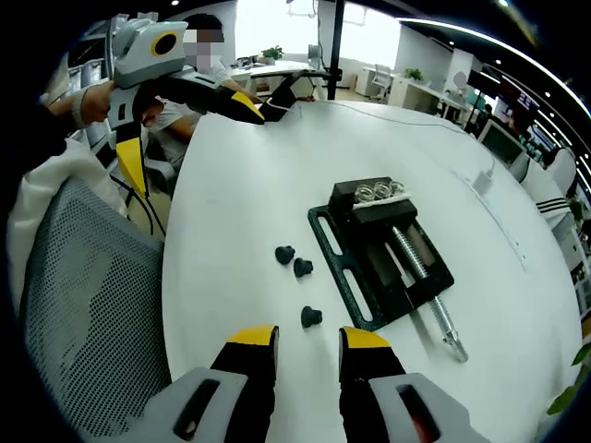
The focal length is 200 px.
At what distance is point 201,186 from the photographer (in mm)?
261

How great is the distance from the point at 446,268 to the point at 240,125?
500mm

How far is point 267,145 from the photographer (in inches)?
13.34

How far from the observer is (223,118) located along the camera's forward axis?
0.444 m

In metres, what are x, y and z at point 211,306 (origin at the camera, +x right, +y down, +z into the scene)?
(-0.090, 0.070, 0.161)

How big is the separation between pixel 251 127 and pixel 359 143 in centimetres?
24.6

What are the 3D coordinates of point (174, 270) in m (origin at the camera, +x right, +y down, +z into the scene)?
(-0.145, 0.041, 0.179)

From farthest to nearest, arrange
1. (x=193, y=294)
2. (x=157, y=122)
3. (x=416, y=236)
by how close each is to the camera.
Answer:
1. (x=157, y=122)
2. (x=416, y=236)
3. (x=193, y=294)

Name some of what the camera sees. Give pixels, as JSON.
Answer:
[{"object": "mesh chair", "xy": [82, 304]}]

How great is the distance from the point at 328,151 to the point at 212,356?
34.8 cm

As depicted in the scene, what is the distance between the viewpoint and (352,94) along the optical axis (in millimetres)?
3408

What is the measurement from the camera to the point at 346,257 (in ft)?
0.647

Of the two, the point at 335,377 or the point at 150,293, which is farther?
the point at 150,293

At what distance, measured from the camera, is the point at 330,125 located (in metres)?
0.418

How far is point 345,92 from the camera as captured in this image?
11.264 ft

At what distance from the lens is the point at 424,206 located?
264 millimetres

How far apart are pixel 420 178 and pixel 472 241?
0.150m

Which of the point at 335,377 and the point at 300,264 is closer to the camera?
the point at 335,377
